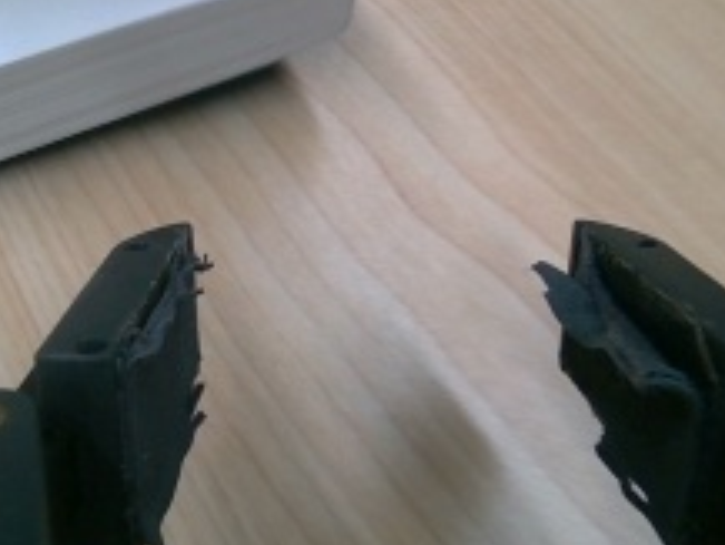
the point at [486, 412] z-depth = 0.125 meters
the point at [248, 85] distance to camera = 0.145 meters
far object the point at [459, 496] vs the point at [278, 58] = The point at [278, 58]
the point at [55, 138] camera range = 0.126 meters
the point at [466, 188] camera distance = 0.144 meters
the point at [148, 172] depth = 0.132 meters
